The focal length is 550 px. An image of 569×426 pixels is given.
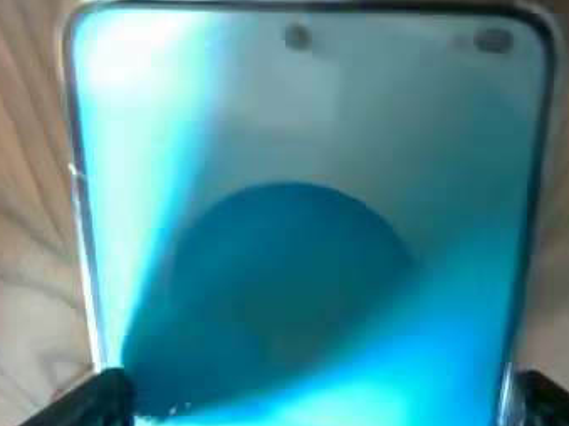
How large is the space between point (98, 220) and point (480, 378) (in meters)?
0.063

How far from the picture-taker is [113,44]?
0.237ft

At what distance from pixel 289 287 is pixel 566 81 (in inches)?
7.35

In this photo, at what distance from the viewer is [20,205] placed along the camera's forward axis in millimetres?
231

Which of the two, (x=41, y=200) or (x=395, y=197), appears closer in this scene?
(x=395, y=197)

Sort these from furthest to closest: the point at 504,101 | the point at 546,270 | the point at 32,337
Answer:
the point at 546,270, the point at 32,337, the point at 504,101

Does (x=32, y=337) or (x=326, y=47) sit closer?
(x=326, y=47)

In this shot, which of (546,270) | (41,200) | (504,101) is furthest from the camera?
(546,270)

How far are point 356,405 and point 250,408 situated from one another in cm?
1.7

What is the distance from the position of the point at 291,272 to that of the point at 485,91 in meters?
0.037

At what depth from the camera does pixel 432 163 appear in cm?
7.4

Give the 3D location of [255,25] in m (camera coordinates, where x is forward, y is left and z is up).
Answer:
(0.069, 0.004, 0.024)

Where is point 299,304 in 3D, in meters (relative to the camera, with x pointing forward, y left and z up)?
(0.083, -0.002, -0.014)

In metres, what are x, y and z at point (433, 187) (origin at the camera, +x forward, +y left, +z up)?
(0.075, -0.021, 0.004)

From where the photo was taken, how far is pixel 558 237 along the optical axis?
310mm

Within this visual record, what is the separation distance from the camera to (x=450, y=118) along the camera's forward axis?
7.1 centimetres

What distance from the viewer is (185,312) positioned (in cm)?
8.5

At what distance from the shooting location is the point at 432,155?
2.88 inches

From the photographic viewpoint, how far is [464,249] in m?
0.077

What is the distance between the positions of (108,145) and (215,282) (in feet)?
0.082

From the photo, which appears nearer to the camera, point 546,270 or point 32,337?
point 32,337

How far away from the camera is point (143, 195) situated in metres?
0.079

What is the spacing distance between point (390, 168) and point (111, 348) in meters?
0.052
